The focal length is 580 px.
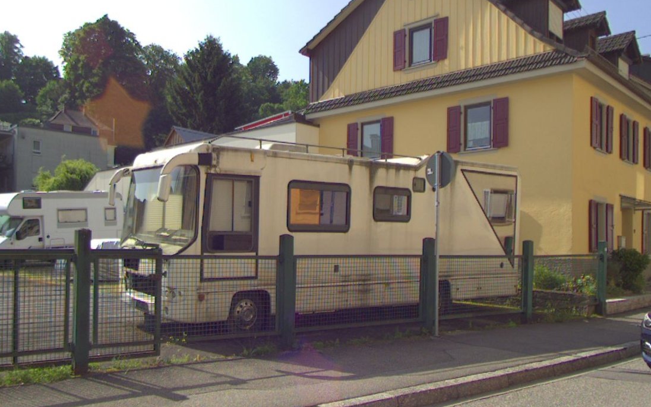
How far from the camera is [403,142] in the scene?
18913 millimetres

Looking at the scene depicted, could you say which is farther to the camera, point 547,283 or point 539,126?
point 539,126

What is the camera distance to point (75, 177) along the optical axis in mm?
41082

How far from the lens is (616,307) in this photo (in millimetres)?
14680

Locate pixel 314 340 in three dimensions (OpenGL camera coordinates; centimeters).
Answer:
(-17, -193, -855)

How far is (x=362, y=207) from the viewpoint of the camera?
1083cm

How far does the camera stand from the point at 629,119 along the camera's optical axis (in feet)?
66.9

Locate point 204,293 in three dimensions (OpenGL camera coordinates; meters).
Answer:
(-1.84, -1.31, -8.63)

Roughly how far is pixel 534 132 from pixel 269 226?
32.1 ft

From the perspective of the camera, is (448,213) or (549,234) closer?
(448,213)

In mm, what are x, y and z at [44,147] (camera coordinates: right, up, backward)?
(-26163, 5108, -51717)

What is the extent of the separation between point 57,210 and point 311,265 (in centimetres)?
1576

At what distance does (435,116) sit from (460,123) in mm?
778

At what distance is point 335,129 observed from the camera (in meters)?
20.6

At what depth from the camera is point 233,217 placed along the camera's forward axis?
9.09 meters

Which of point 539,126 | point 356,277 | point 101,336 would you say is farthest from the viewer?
point 539,126

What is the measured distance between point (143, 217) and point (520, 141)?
35.5 ft

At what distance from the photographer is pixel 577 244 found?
16.5 m

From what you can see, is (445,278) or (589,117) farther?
(589,117)

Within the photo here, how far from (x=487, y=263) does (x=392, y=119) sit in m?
7.09

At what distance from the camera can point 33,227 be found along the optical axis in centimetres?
2195

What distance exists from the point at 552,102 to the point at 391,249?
751 cm

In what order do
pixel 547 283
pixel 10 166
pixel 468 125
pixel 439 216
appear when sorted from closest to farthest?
pixel 439 216 < pixel 547 283 < pixel 468 125 < pixel 10 166
